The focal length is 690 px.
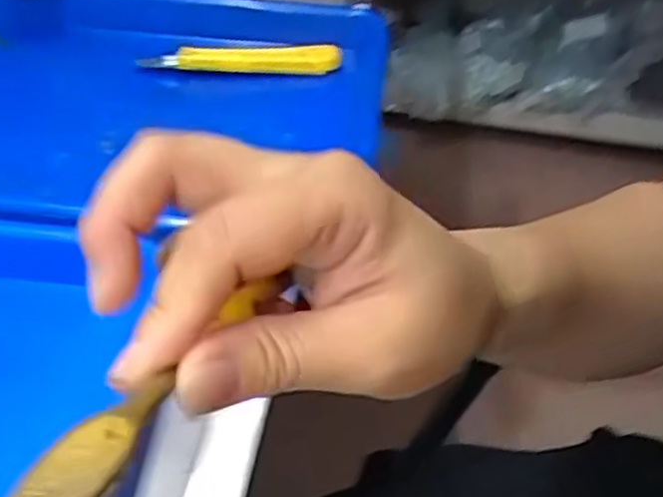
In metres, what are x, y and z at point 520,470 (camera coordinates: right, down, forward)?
(0.100, 0.118, 0.377)

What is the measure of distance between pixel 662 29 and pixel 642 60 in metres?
0.065

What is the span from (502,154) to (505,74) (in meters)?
0.174

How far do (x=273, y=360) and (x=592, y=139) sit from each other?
5.048 feet

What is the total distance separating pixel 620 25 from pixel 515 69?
0.695 ft

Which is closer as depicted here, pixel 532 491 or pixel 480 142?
pixel 532 491

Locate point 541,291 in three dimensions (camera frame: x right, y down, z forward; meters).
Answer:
(0.068, 0.014, 0.232)

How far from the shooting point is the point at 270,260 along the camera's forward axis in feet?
0.529

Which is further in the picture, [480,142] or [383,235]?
[480,142]

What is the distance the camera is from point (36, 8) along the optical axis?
1.645ft

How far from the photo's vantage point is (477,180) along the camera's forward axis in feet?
5.048

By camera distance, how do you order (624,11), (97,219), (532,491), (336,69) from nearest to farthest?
(97,219) → (532,491) → (336,69) → (624,11)

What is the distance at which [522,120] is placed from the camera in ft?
5.130

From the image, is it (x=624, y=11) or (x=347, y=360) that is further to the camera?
(x=624, y=11)

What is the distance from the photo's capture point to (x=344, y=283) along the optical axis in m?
0.178

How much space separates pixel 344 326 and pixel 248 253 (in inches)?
1.29

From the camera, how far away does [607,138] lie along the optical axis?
1.563m

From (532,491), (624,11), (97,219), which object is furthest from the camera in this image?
(624,11)

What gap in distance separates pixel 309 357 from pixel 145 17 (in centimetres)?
41.4

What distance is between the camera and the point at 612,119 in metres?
1.552

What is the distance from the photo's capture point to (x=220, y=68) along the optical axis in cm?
47.9

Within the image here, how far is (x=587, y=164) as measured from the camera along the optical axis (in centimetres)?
155.1

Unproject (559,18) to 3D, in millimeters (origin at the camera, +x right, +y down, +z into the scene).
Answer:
(498, -505, 1600)
